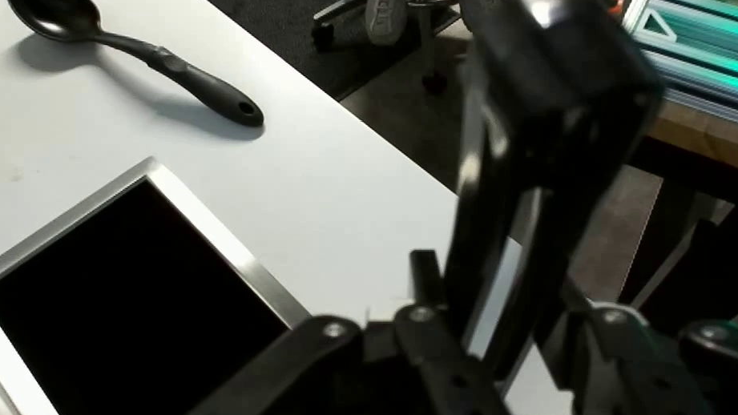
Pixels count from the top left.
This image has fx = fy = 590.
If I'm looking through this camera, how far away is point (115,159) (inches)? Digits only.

20.1

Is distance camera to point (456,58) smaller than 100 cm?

nope

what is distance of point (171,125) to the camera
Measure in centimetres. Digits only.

53.0

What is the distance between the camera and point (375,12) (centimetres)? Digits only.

150.5

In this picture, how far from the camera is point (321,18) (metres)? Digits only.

1.766

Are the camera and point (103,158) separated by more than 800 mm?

nope

